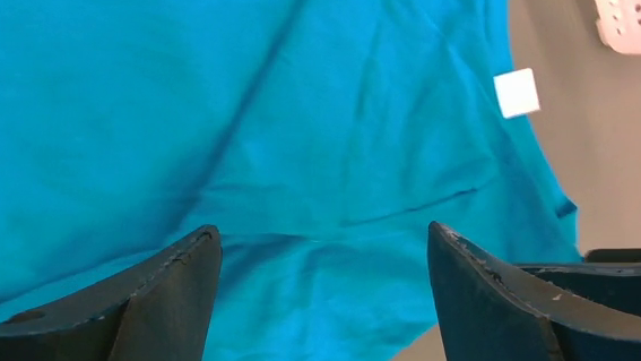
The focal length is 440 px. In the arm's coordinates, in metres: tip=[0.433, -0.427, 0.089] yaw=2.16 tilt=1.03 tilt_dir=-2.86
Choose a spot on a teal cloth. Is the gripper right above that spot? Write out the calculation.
Teal cloth: at (269, 72)
Going straight down, the gripper lands at: (267, 230)
Offset right in the image ~ -0.001 m
Offset up in the image ~ 0.073 m
Image right, in the arm's axes = (cos(yaw), sin(yaw)) = (cos(2.16), sin(2.16)) = (-0.556, 0.831)
Image up, in the arm's axes = (-sin(yaw), cos(yaw)) = (-0.831, -0.556)
Move = offset right * image right + offset up * image up = -0.001 * (-0.556, 0.831) + 0.073 * (-0.831, -0.556) = (-0.060, -0.041) m
Target = tip + move = (0.433, -0.427) + (-0.060, -0.041) = (0.373, -0.468) m
Distance to move = sqrt((-0.060)**2 + (-0.041)**2) = 0.073 m
Lined up (within 0.02 m)? 0.073 >= 0.02, so no
